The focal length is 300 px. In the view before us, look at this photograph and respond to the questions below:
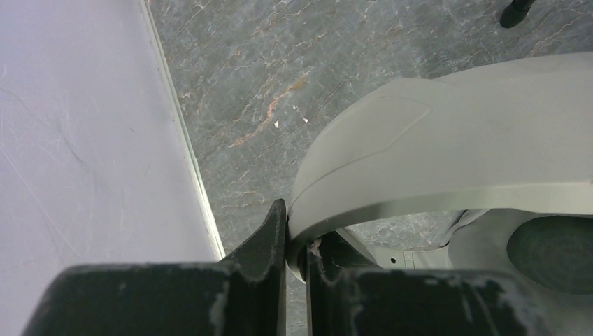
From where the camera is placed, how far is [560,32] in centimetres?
27.4

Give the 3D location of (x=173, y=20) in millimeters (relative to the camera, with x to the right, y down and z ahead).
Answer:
(-204, -237, 480)

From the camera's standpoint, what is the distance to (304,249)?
0.088 m

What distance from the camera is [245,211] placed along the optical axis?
0.512 meters

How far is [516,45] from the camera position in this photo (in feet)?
0.951

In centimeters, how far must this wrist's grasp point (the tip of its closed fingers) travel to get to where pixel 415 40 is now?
27.2

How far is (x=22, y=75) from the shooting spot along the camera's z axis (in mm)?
404

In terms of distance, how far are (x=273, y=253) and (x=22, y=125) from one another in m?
0.486

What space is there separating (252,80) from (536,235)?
37.9cm

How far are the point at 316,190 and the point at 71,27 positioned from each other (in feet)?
1.850

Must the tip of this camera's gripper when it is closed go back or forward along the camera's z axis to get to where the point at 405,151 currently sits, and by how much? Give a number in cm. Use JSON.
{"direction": "back", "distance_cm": 7.9}

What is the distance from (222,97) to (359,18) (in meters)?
0.236

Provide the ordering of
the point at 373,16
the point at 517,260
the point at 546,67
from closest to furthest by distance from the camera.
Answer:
the point at 546,67 < the point at 517,260 < the point at 373,16

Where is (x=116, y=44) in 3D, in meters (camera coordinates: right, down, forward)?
(-0.320, -0.215, 0.519)

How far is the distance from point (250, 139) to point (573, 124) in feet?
1.419

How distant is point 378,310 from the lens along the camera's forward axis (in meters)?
0.031

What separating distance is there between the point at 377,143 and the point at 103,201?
0.517m

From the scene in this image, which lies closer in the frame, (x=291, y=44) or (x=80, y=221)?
(x=291, y=44)

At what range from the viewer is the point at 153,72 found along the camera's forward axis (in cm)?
56.5

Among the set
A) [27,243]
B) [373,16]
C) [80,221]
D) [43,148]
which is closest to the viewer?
[373,16]

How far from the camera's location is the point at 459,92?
0.071 metres

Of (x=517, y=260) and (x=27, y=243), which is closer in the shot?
(x=517, y=260)

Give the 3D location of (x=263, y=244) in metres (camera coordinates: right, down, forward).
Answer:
(-0.011, 0.023, 0.093)

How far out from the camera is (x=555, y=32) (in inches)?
10.83

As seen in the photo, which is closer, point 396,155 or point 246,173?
point 396,155

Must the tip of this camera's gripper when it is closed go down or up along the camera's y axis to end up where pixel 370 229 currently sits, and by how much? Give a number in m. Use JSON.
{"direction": "down", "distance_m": 0.063}

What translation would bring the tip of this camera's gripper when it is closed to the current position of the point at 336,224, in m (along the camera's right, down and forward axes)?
(0.011, -0.004, -0.067)
